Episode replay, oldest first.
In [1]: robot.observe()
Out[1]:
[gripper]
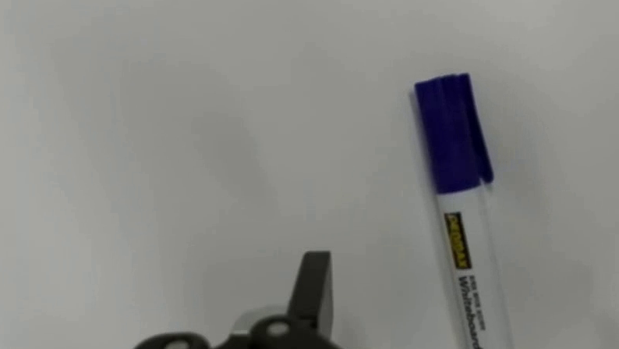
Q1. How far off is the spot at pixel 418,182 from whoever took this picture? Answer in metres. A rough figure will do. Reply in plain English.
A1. It's 0.20 m away.

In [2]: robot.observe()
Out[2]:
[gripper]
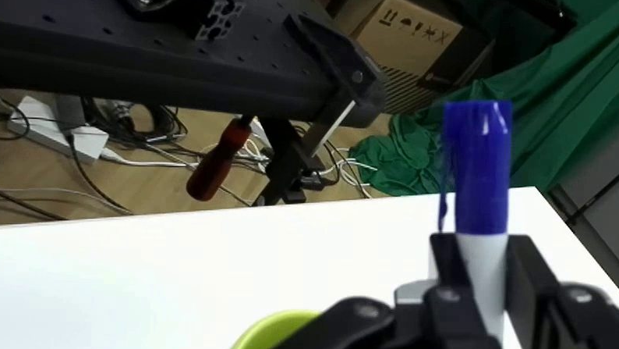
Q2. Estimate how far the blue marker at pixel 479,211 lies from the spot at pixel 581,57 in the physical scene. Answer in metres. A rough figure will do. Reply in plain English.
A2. The distance is about 2.31 m.

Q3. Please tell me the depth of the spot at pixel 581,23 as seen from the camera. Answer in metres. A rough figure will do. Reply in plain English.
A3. Approximately 2.45 m.

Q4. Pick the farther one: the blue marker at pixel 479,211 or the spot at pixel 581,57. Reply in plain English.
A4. Farther: the spot at pixel 581,57

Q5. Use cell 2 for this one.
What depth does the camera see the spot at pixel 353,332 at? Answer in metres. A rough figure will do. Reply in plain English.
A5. Looks like 0.11 m.

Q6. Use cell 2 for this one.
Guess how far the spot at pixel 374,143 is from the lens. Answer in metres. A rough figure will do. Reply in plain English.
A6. About 2.22 m.

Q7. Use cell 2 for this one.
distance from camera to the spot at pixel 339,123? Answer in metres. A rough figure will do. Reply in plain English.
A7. 0.48 m, roughly.

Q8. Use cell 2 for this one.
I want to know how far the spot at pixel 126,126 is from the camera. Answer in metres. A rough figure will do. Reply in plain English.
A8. I'd estimate 1.50 m.

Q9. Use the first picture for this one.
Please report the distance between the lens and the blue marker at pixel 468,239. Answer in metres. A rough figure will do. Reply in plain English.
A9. 0.18 m from the camera.

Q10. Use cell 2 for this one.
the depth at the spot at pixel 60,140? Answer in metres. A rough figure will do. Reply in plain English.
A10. Somewhere near 1.34 m.

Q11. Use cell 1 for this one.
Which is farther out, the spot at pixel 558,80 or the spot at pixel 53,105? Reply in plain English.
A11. The spot at pixel 53,105 lies farther out.

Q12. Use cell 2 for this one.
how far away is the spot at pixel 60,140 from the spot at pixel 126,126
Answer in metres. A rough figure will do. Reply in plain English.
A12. ~0.19 m

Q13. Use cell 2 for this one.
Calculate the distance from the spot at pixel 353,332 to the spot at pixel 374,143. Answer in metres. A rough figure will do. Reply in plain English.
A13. 2.13 m

